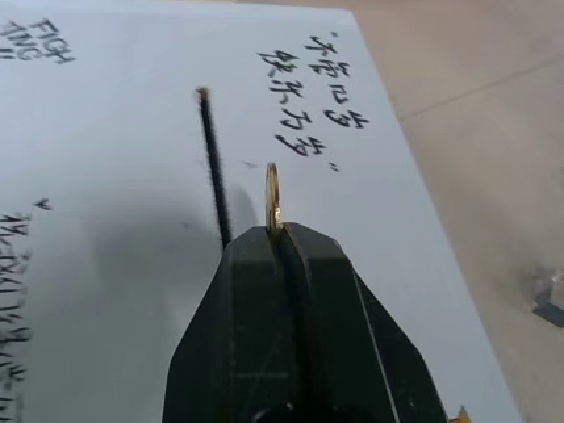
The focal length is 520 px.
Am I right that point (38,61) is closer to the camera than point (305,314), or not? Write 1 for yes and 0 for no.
0

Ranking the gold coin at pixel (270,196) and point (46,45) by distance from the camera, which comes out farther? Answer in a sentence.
I'd go with point (46,45).

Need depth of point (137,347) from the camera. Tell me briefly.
Around 0.099 m.

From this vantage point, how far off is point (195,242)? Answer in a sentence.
Point (195,242) sits about 0.115 m away.

